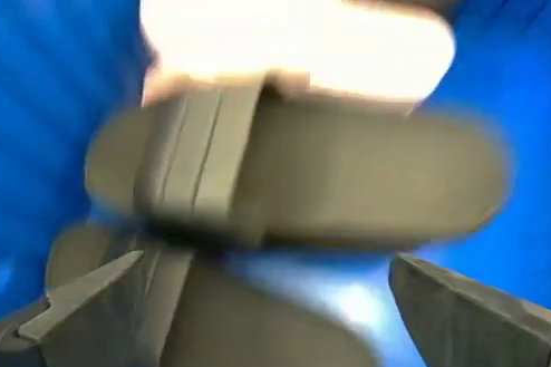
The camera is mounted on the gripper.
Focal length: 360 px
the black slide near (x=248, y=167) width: 10.0cm.
